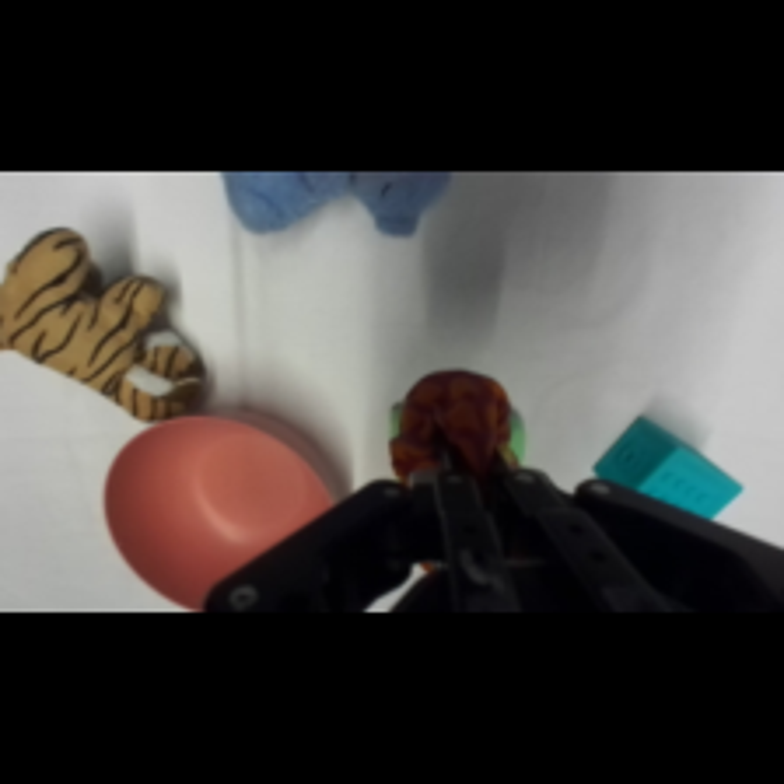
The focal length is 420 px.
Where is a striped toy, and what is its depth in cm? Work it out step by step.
Pixel: (96, 327)
Edge pixels: (79, 380), (133, 274)
Apparent size = sqrt((133 - 79)**2 + (380 - 274)**2) = 119 px
Actual size ~ 7.6 cm
Depth = focal length * actual size / apparent size = 420 * 7.6 / 119 = 26.8 cm
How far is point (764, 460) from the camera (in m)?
0.314
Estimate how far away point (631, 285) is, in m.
0.284
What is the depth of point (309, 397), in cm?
32.7
